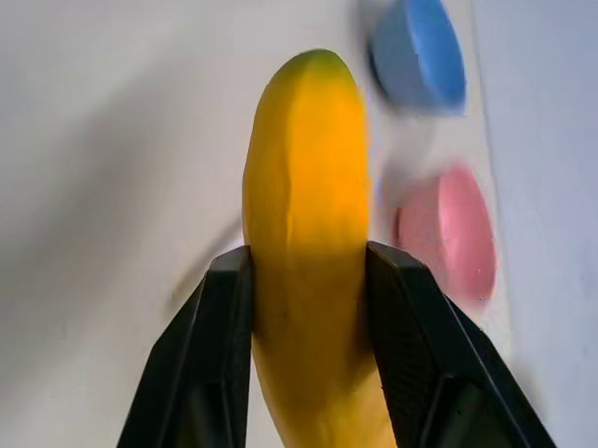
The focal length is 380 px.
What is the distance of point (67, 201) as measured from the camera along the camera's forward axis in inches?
6.51

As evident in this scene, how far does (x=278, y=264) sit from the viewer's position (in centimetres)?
8.1

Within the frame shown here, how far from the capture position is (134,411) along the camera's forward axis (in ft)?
0.184

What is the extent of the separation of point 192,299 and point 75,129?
14.5 cm

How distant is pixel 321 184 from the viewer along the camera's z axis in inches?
3.30

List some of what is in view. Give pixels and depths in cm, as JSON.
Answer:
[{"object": "yellow banana", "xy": [306, 185], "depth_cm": 8.3}]

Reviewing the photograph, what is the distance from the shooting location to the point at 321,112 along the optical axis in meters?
0.087

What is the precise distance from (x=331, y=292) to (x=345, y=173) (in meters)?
0.027

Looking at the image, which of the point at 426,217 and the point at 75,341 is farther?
the point at 426,217

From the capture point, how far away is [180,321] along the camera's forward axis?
0.067 meters

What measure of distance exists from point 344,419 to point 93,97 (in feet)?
0.592

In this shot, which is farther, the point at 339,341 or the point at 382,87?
the point at 382,87

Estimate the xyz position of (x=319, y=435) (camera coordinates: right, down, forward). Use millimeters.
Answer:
(4, 46, 82)

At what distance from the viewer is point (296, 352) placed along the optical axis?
0.262ft

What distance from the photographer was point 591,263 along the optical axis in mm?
531

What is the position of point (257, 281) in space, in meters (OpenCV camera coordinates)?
(-0.009, 0.013, 0.084)

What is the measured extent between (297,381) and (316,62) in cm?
7.3

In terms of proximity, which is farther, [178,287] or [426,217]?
[426,217]
